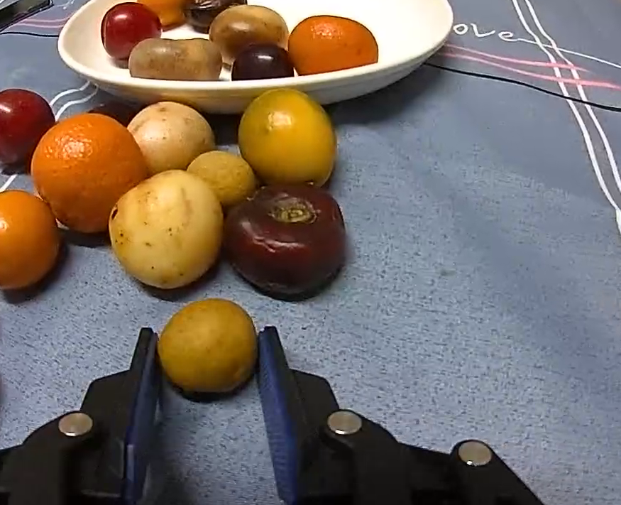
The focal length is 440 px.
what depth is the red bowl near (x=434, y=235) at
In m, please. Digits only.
not in frame

Quick sanity check: the small yellow fruit near (x=207, y=344) more than 0.05 m out from the camera? True or false?
true

Range to the dark fruit near (x=283, y=238) (m)? Digits only.
0.134

Locate a white bowl and estimate the distance from the camera (m).
(x=402, y=2), 0.270 m

For this image, determine the depth of the spot at pixel (x=320, y=116). In m, please. Digits only.
0.158

